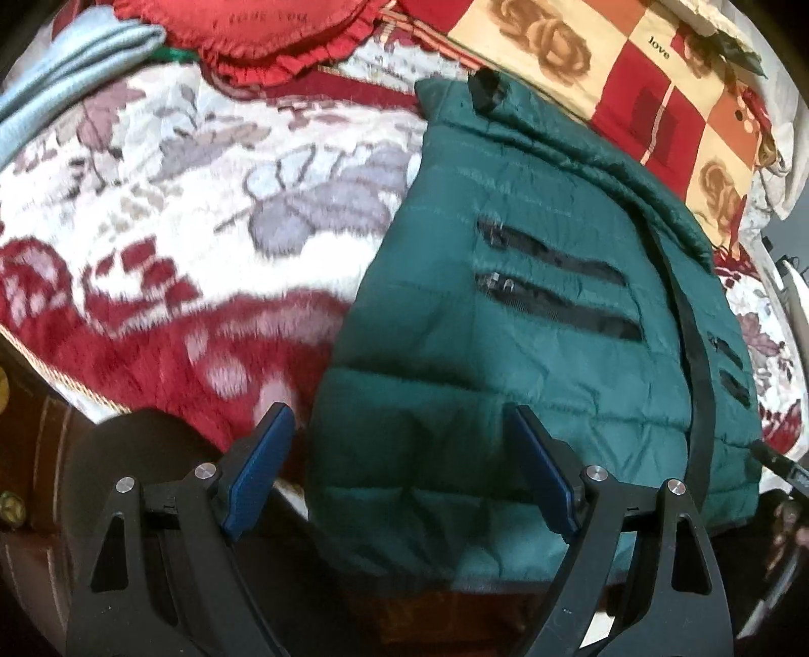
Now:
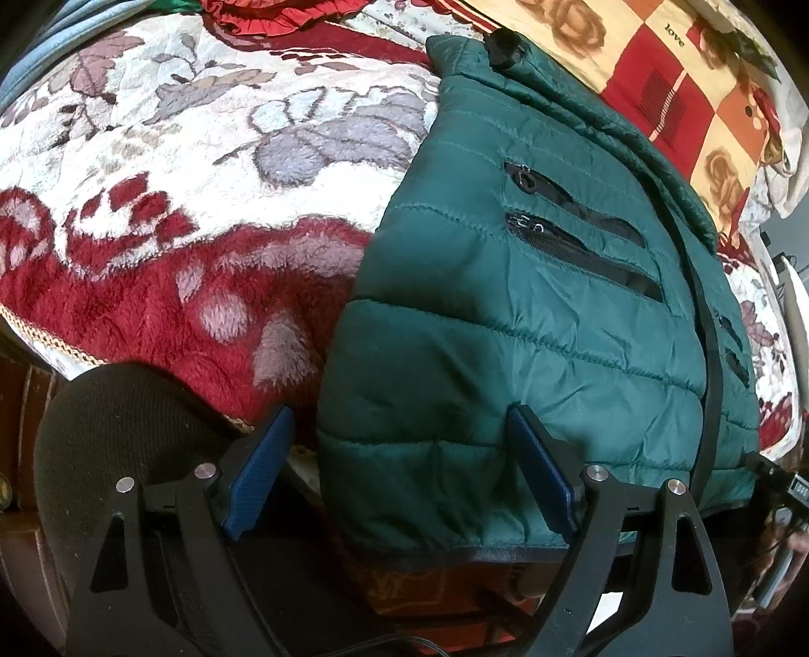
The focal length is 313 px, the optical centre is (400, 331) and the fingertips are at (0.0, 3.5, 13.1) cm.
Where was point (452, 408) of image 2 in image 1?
[419, 459]
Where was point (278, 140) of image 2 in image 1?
[270, 208]
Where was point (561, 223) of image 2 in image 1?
[534, 275]
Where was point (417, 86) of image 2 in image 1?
[402, 138]
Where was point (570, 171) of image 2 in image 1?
[548, 216]
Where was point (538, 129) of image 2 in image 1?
[517, 175]
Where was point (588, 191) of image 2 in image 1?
[567, 234]
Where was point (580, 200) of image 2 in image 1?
[557, 246]
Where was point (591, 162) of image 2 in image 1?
[572, 202]
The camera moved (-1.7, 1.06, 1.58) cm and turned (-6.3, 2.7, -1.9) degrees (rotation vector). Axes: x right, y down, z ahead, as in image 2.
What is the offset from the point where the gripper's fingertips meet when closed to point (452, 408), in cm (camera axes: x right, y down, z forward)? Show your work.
In image 1: (419, 459)
Lens distortion: small
With the camera's turn undone = (419, 459) rotated by (6.3, -2.7, 1.9) degrees = (400, 421)
Parallax in x = 400 − 452 = -52 px
Pixels from centre = 400 − 400 = 0 px
Depth = (focal length × move right − pixels from centre × move ahead) / parallax = (313 × (-1.7) − 0 × 1.58) / (-52) = (-532.1 − 0) / (-52) = -532.1 / (-52) = 10.2 cm
Right of the camera = (x − centre x) × depth / focal length = (452 − 400) × 10.2 / 313 = 1.7 cm
Down from the camera = (y − centre y) × depth / focal length = (408 − 331) × 10.2 / 313 = 2.5 cm
Offset = (right, down, depth) − fingertips = (1.7, 2.5, 10.2) − (0.0, 3.5, 13.1) = (1.7, -1.0, -2.9) cm
Is that point where the fingertips would close? maybe
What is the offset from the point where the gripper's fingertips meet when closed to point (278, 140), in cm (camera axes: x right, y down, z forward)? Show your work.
In image 1: (270, 208)
Lens distortion: too large to triangulate
Depth ≈ 14.6 cm
Right of the camera ≈ -7.0 cm
Down from the camera ≈ -11.0 cm
Offset = (right, down, depth) − fingertips = (-7.0, -11.0, 14.6) − (0.0, 3.5, 13.1) = (-7.0, -14.5, 1.5) cm
Is that point where the fingertips would close? no
